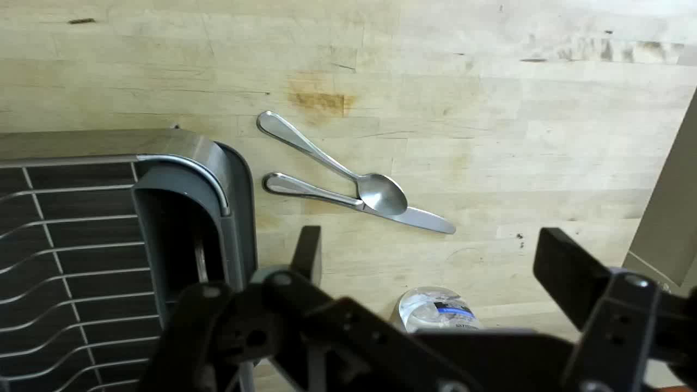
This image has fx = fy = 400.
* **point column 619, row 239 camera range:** 58 cm.
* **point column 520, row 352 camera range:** 9 cm.
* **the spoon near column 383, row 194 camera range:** 47 cm.
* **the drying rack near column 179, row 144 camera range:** 33 cm.
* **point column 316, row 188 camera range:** 45 cm.
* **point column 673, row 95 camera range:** 49 cm.
